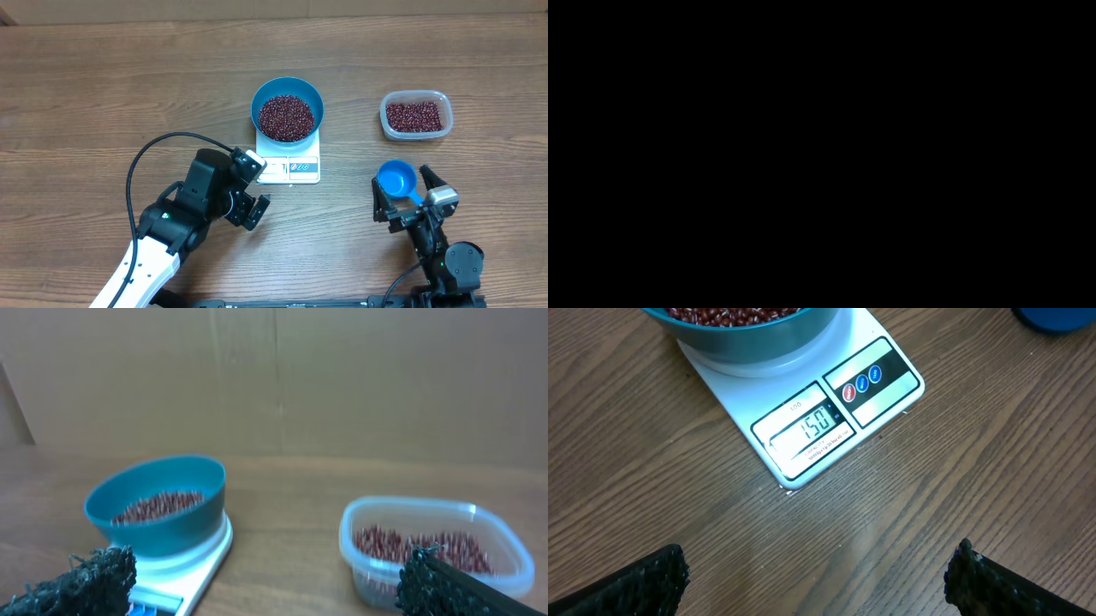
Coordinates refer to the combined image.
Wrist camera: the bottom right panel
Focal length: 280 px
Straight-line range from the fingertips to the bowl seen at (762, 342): 13.5 centimetres.
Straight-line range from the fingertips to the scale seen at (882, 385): 18.0 centimetres.
